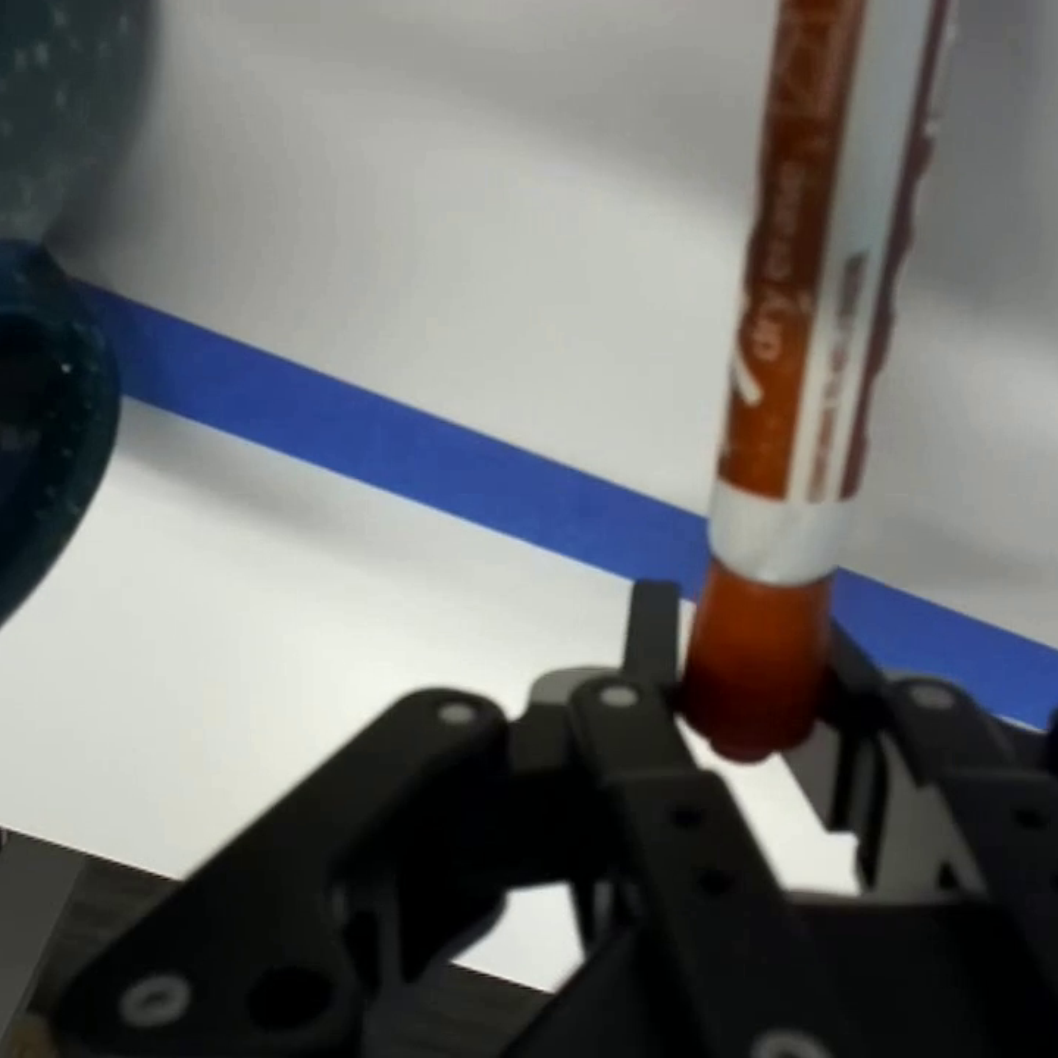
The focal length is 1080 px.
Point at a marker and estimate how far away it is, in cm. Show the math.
Pixel: (803, 324)
Opposite edges: (731, 363), (875, 385)
Size in the image = √((875 - 731)² + (385 - 363)²) = 146 px
True size ≈ 1.7 cm
Depth = focal length × true size / size in the image = 1080 × 1.7 / 146 = 12.6 cm
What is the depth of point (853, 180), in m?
0.112
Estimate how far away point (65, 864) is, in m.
0.840
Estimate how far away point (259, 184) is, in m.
0.154
